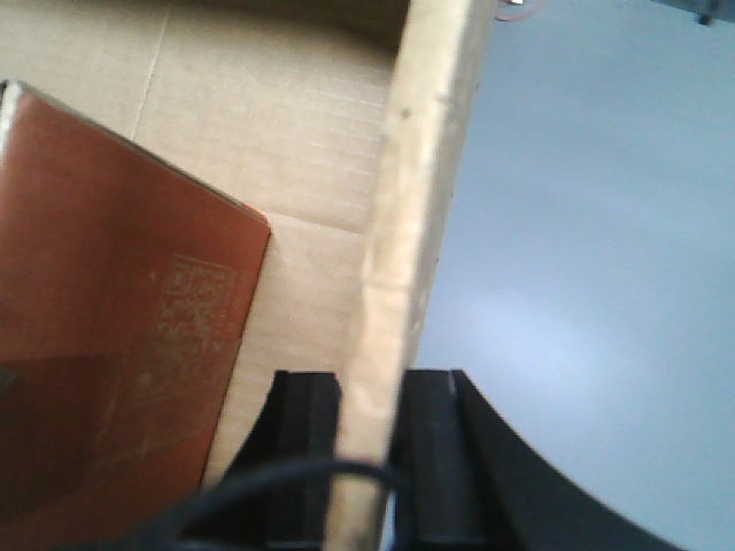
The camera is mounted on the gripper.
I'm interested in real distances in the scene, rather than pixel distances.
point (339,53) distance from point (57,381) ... 19.1cm.
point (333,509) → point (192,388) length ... 15.9cm.
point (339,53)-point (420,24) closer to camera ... Point (420,24).
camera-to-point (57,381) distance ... 14.4cm.
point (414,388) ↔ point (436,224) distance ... 3.0cm.
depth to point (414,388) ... 10.2cm.
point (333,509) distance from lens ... 8.4cm.
